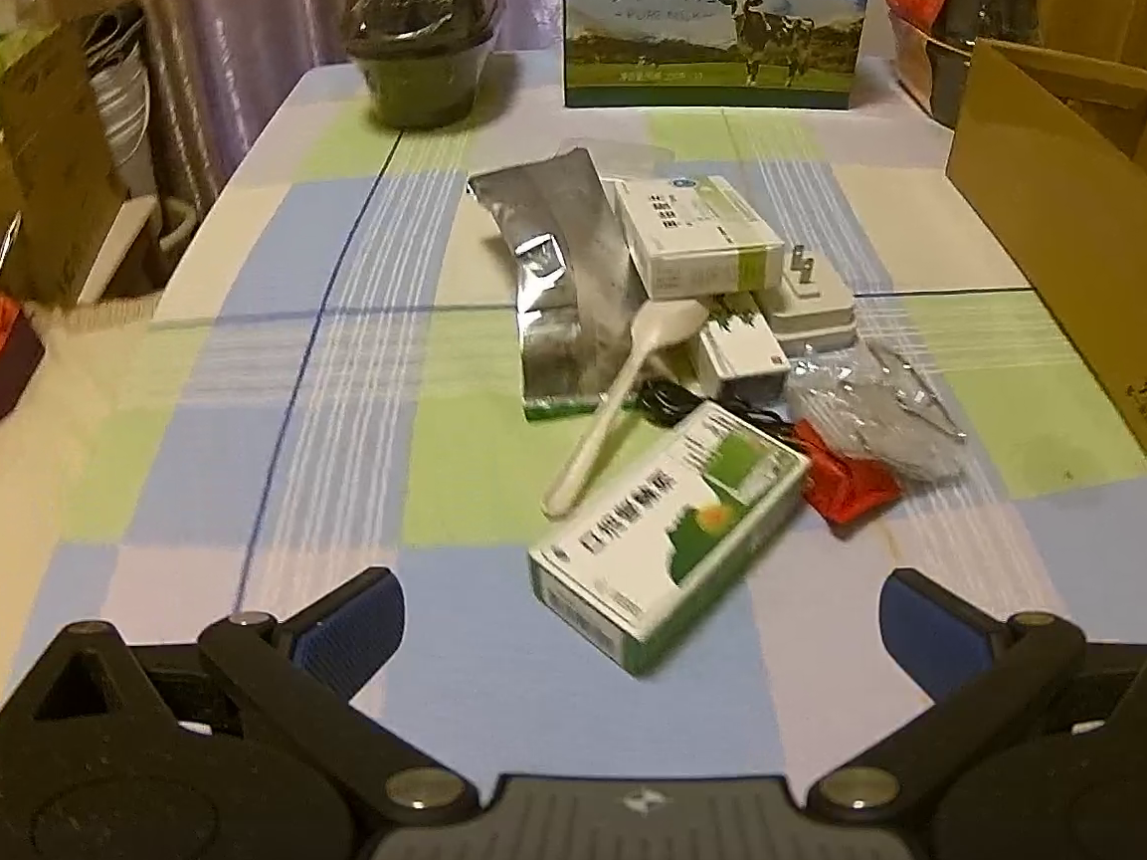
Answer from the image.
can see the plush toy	no
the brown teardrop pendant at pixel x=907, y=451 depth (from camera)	no brown teardrop pendant visible
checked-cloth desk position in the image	x=298, y=399
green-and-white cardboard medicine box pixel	x=668, y=534
